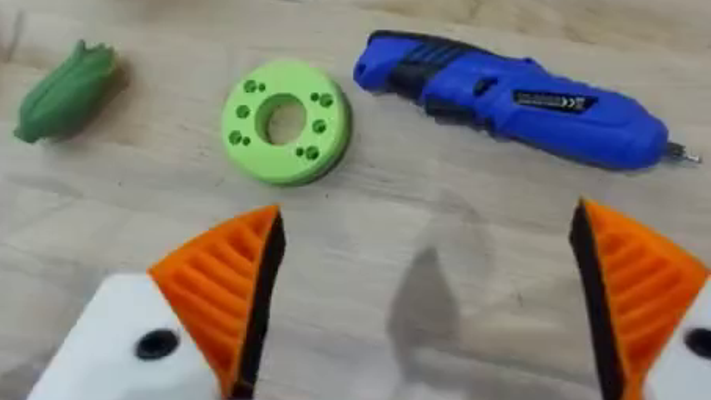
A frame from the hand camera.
The estimated distance from pixel 201,22 to the screwdriver at 518,102 is 259 millimetres.
Along the camera's viewing axis, pixel 576,349 is 354 millimetres out.
The picture puts pixel 441,21 at a depth of 412 millimetres.
